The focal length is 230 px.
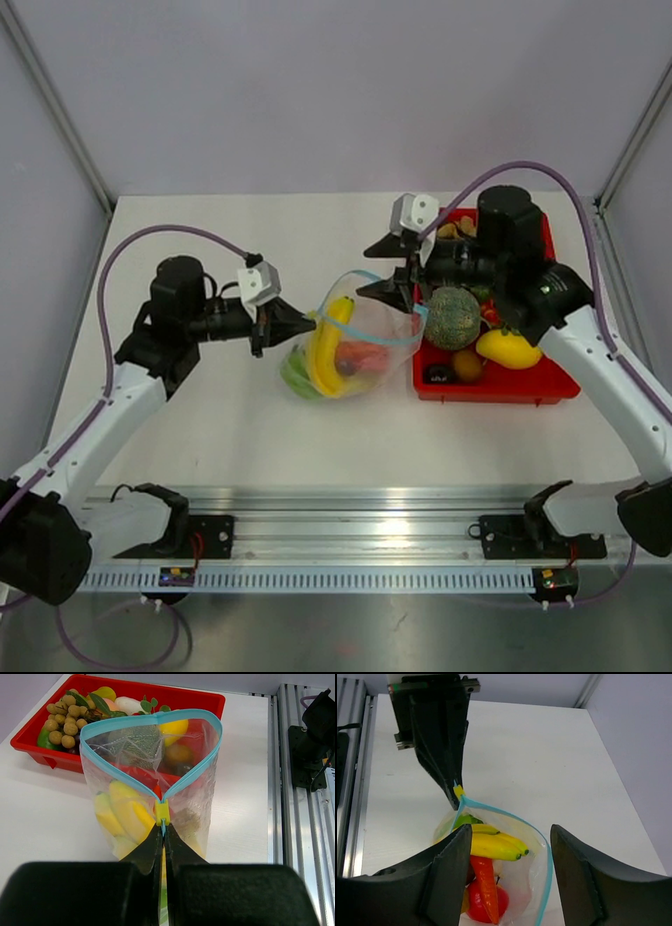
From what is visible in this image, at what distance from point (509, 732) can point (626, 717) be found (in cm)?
35.9

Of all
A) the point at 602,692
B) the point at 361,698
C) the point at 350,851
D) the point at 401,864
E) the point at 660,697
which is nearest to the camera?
the point at 401,864

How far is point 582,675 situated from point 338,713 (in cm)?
74.7

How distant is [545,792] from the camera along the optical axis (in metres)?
0.610

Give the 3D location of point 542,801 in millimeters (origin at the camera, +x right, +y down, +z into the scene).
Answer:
(101, 2, 595)

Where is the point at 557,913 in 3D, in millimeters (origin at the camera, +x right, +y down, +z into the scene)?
(111, 237, 465)

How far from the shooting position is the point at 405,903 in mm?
59

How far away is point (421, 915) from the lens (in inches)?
2.73

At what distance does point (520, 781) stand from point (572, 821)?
0.172m

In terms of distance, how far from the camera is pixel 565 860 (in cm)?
10.6

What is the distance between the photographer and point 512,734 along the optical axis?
2.270 ft

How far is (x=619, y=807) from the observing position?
0.642 meters

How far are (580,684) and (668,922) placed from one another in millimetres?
908

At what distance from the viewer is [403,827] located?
486 millimetres

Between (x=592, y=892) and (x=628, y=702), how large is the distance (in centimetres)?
74.8

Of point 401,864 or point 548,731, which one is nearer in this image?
point 401,864

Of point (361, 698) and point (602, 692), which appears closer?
point (361, 698)

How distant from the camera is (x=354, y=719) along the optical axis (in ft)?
1.941

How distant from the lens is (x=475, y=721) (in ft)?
2.239

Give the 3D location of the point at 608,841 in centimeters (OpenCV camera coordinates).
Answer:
(27.2, 10.9, 57.6)

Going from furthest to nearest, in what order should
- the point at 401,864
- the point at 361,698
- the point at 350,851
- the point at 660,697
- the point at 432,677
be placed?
the point at 361,698 > the point at 660,697 > the point at 350,851 > the point at 432,677 > the point at 401,864

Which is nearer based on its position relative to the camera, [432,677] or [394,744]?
[432,677]

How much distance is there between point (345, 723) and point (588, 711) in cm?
77.3
